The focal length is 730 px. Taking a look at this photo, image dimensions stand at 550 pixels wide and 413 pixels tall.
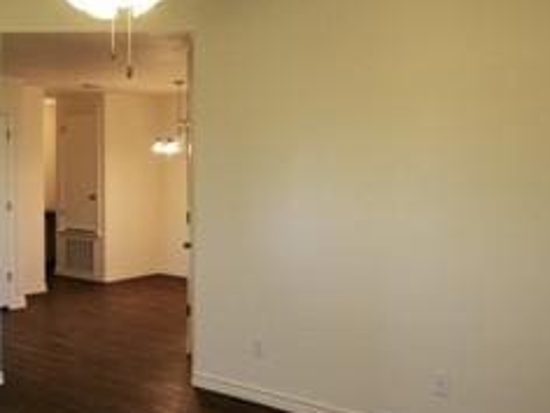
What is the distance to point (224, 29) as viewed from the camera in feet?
15.6

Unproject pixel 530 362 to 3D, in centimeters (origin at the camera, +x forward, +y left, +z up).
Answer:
(380, -122, -75)

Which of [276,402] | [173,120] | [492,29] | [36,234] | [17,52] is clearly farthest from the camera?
[173,120]

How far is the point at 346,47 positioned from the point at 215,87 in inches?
38.9

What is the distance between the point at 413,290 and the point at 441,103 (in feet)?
3.36

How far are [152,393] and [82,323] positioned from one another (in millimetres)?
2244

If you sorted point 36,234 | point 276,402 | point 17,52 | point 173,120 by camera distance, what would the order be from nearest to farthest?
point 276,402
point 17,52
point 36,234
point 173,120

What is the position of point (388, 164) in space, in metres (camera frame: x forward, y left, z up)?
(4.20, -0.61, 0.25)

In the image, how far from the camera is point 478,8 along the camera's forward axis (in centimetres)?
383

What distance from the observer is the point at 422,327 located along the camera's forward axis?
13.5ft

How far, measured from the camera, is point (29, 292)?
26.7 ft

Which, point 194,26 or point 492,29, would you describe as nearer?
point 492,29

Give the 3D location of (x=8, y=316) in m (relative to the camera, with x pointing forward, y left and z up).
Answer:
(7.10, 2.68, -1.09)

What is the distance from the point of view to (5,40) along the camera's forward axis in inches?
223

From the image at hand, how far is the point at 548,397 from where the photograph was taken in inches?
148

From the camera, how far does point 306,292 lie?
4.57 m

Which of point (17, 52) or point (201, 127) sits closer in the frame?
point (201, 127)

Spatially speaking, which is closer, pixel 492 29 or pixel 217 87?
pixel 492 29

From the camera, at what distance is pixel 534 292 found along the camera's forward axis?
3773mm

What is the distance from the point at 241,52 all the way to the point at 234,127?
1.61ft

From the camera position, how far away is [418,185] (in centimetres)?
410

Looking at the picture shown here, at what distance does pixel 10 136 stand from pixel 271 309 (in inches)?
162

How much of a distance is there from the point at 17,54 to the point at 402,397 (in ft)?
14.6
